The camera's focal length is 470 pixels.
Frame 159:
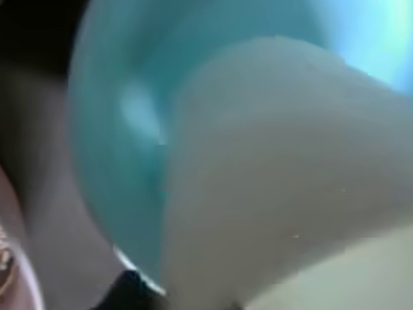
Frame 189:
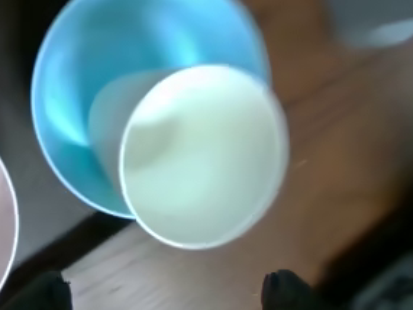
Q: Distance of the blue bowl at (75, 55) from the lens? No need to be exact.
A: 23 cm
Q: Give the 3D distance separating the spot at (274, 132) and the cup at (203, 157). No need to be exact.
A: 3 cm
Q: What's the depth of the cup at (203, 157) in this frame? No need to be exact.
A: 21 cm
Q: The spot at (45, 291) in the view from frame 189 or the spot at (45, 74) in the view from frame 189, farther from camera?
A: the spot at (45, 74) in the view from frame 189
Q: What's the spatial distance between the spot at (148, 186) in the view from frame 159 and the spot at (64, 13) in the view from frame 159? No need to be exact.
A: 5 cm
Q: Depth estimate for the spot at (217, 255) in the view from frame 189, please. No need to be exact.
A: 31 cm
